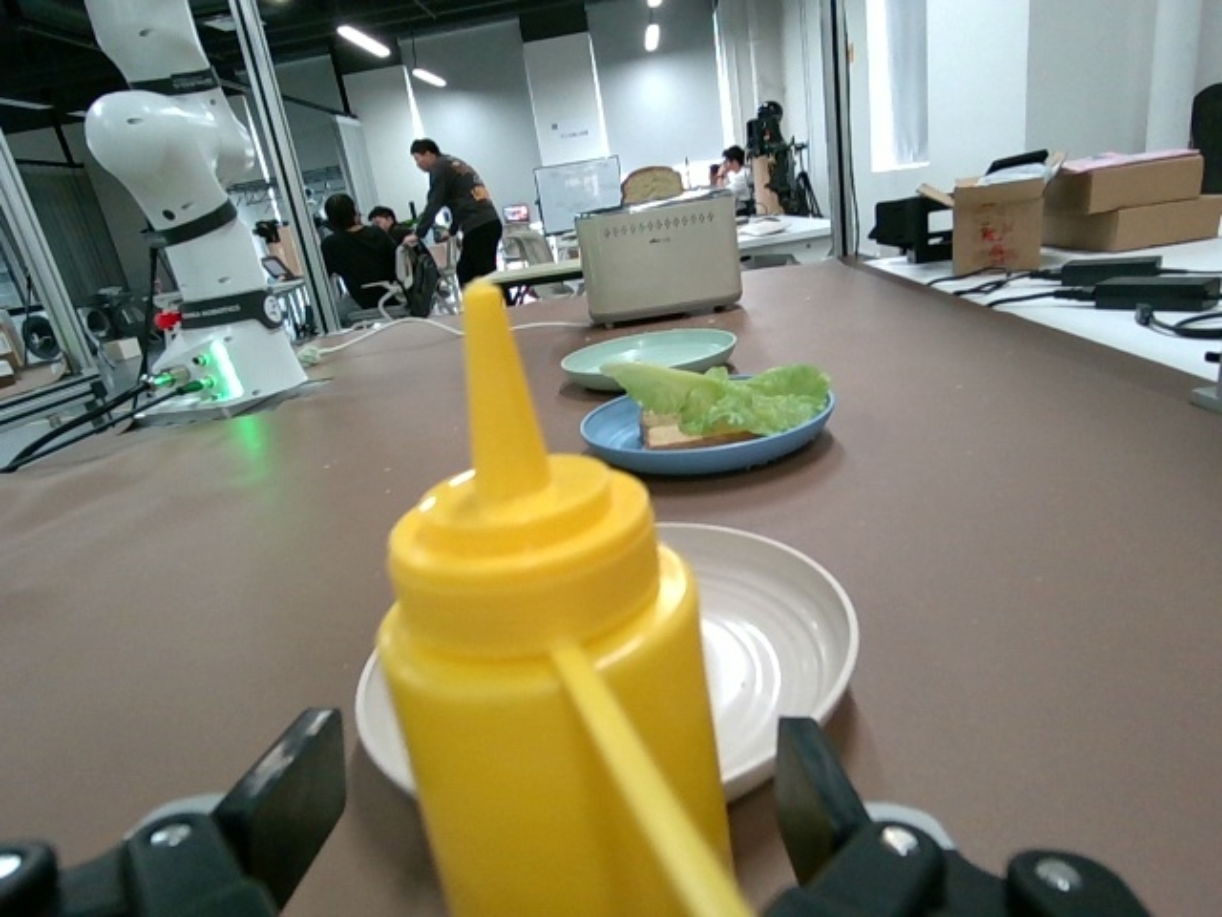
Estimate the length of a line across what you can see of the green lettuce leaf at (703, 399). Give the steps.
True span ≈ 14.7 cm
Opposite edges: (632, 398), (827, 401)
Apparent span = √((827 − 632)² + (401 − 398)²) = 195 px
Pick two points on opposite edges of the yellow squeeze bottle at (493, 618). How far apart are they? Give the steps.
True span ≈ 5.3 cm
Opposite edges: (378, 637), (694, 585)
Apparent span = √((694 − 378)² + (637 − 585)²) = 320 px
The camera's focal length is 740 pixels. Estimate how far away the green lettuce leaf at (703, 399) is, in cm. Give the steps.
Distance = focal length × true span / apparent span = 740 × 14.7 / 195 = 55.8 cm
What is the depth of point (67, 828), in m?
0.279
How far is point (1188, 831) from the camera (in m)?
0.208
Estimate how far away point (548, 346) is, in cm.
109.7
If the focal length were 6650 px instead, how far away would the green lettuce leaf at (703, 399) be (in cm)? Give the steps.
Distance = focal length × true span / apparent span = 6650 × 14.7 / 195 = 501.3 cm
